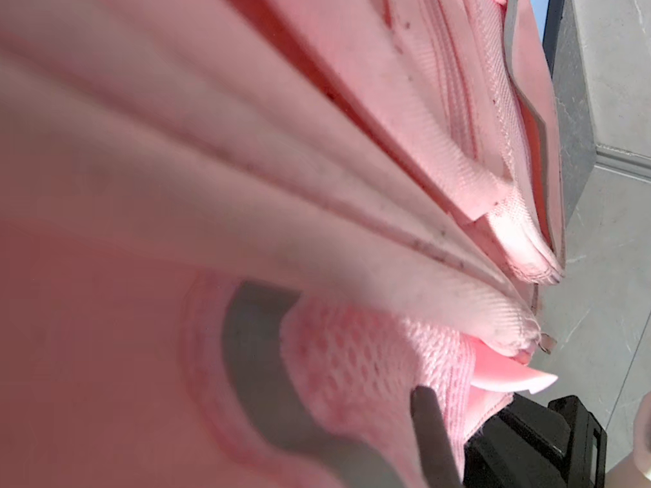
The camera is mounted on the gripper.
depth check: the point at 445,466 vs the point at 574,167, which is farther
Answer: point at 574,167
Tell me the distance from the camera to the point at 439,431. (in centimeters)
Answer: 8.5
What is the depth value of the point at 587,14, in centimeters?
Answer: 54.0
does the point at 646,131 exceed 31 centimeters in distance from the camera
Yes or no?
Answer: Yes.
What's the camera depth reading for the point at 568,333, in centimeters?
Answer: 78.8
